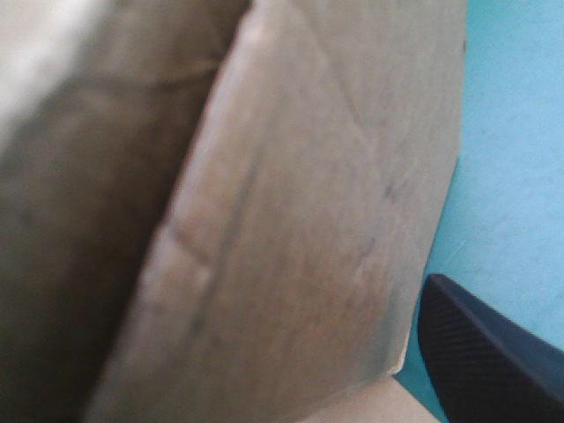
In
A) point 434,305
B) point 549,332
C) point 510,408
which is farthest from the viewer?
point 549,332

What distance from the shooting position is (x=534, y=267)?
18.6 cm

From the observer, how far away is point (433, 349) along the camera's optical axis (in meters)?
0.111

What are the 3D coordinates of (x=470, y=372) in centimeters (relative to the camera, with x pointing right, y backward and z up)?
(4.0, -9.2, -3.8)

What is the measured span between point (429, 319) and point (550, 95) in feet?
0.485

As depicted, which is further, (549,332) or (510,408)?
(549,332)

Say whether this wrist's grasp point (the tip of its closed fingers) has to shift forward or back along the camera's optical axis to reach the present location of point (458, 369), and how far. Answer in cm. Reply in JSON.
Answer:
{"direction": "back", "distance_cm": 2.4}

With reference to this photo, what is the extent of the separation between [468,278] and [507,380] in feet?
0.406

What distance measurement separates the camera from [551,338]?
176 mm

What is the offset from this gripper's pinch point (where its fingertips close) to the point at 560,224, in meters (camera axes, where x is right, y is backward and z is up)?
(0.118, -0.065, 0.018)

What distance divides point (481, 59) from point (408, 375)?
0.156 metres

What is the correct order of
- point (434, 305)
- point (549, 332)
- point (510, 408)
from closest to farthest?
point (510, 408)
point (434, 305)
point (549, 332)

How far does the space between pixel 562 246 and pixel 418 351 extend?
75mm

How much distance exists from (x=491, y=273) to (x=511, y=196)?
36mm

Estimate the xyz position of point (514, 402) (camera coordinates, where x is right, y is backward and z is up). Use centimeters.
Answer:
(4.0, -7.5, -3.6)

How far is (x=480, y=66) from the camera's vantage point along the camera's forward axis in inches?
8.66

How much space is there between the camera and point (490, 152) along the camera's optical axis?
20.6 cm

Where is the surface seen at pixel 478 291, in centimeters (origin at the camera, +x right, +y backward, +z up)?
(8.6, -19.1, -4.4)

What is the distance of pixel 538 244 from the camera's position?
0.188 metres

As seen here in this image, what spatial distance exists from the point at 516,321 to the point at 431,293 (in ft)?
0.320

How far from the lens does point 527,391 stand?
7.1cm

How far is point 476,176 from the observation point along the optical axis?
0.205 meters

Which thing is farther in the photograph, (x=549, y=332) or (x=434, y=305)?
(x=549, y=332)

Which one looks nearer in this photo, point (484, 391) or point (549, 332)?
point (484, 391)

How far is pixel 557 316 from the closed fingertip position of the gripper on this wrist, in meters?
0.125

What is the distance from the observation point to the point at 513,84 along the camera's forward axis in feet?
0.694
